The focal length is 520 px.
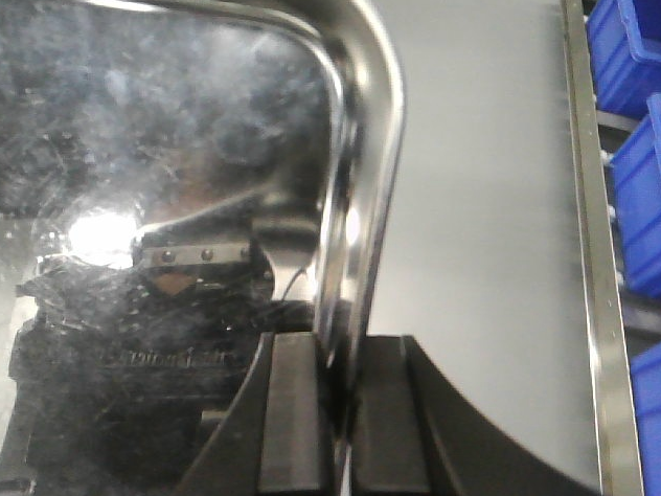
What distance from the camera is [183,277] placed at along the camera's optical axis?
0.524ft

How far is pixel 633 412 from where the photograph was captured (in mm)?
879

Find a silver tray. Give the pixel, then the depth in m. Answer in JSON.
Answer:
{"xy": [184, 122], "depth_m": 0.150}

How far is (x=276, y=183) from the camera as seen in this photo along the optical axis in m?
0.151

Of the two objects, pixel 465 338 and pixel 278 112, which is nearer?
pixel 278 112

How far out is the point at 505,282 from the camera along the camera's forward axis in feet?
3.387

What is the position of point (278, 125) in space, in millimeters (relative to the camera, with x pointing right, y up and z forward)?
(-15, 35, 148)

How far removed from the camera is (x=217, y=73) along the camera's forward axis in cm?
14.5

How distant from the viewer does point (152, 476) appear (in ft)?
0.536

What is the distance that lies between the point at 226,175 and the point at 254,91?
26 millimetres

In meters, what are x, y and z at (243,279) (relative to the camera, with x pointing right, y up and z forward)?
(-0.027, -0.010, 0.160)

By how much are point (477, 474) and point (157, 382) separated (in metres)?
0.118

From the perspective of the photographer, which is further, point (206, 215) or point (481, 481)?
point (206, 215)

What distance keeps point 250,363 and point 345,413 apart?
0.216 ft

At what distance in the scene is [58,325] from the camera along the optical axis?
0.163 meters

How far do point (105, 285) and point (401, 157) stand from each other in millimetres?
964

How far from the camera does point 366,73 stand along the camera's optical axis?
0.130m
